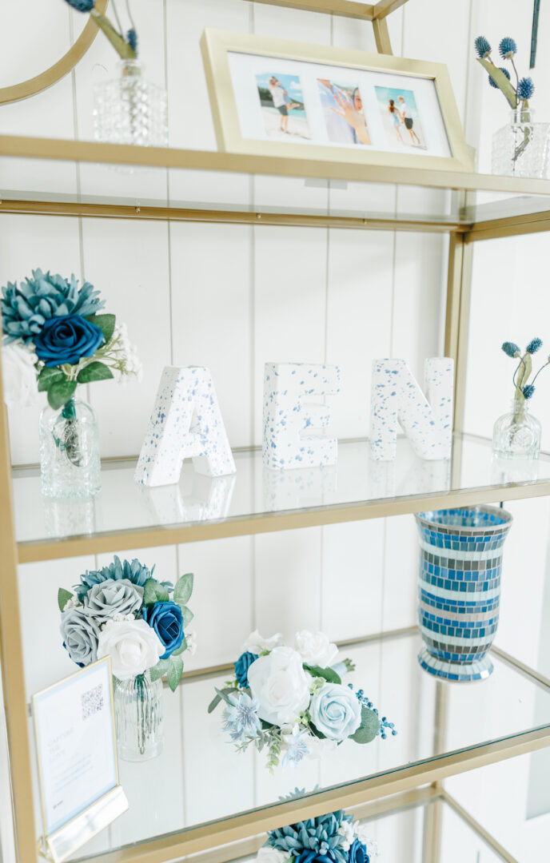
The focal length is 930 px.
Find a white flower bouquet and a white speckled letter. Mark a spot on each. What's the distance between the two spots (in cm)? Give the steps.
White flower bouquet: pixel (294, 701), depth ≈ 152.6 cm
White speckled letter: pixel (184, 429), depth ≈ 145.9 cm
Offset in the image plane ≈ 48.1 cm
Depth offset = 152.6 - 145.9 = 6.7 cm
Distance = sqrt(offset in the image plane^2 + depth offset^2) = sqrt(48.1^2 + 6.7^2) = 48.6 cm
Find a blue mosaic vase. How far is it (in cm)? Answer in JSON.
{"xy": [460, 590], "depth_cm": 171.4}
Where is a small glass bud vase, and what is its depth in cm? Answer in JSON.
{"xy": [70, 451], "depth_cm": 139.3}
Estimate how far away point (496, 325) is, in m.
1.941
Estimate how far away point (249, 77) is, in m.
1.334
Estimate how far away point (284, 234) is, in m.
1.718
